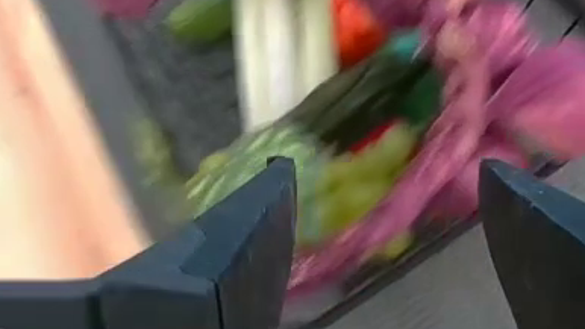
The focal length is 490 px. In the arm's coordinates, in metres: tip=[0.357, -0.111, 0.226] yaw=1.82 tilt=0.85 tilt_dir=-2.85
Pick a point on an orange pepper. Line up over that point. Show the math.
Orange pepper: pixel (359, 34)
Going straight down, the gripper lands at: (386, 247)
Offset right in the picture ≈ -0.011 m
Offset up in the picture ≈ 0.153 m
Picture right, in the arm's axes = (cos(yaw), sin(yaw)) = (cos(1.82), sin(1.82)) = (-0.247, 0.969)
Picture up, in the arm's axes = (-sin(yaw), cos(yaw)) = (-0.969, -0.247)
Move = offset right × picture right + offset up × picture up = -0.011 × (-0.247, 0.969) + 0.153 × (-0.969, -0.247) = (-0.146, -0.048) m
New position = tip + move = (0.357, -0.111) + (-0.146, -0.048) = (0.211, -0.159) m
Length of the move = √((-0.146)² + (-0.048)²) = 0.154 m
Lined up before moving (within 0.02 m)? 0.154 ≥ 0.02, so no
